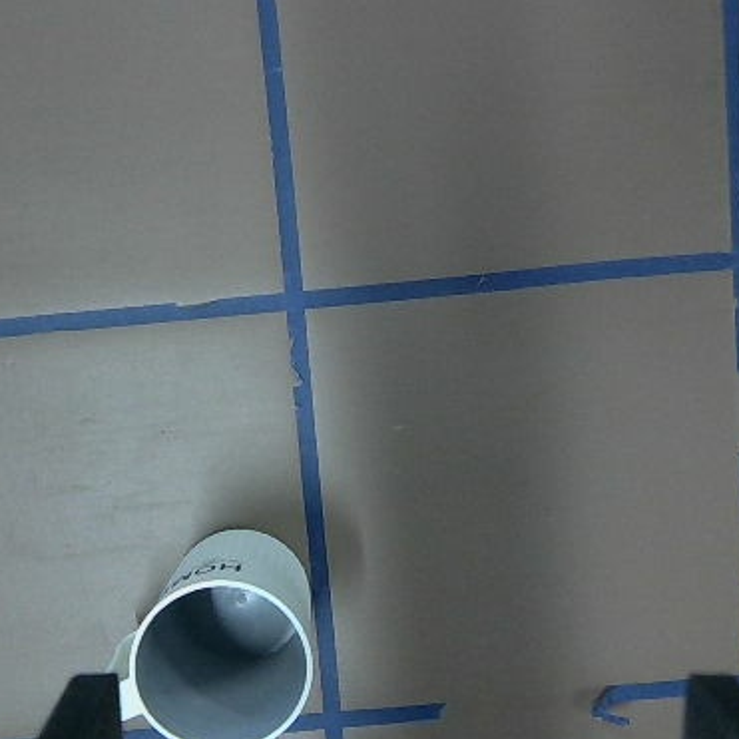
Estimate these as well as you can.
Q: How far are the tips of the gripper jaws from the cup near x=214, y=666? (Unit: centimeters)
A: 36.4 cm, roughly.
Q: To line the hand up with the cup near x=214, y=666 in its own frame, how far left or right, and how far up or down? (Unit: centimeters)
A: Move 7.5 cm to the left and 14.3 cm down.
